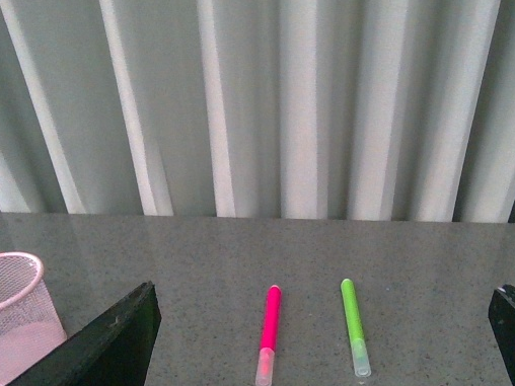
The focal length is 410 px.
Q1. Report the distance the pink pen at x=268, y=333 lies ahead of the fingertips along the gripper's heading. [meters] Round it.
A1. Along the tool axis, the pink pen at x=268, y=333 sits beyond the tool tip by 0.22m.

Q2. Report the distance the pink cup at x=5, y=317 lies ahead of the fingertips along the gripper's heading. [meters] Round it.
A2. Along the tool axis, the pink cup at x=5, y=317 sits beyond the tool tip by 0.17m.

Q3. Would lining up on the pink cup at x=5, y=317 mean heading right? (yes/no)
A3. no

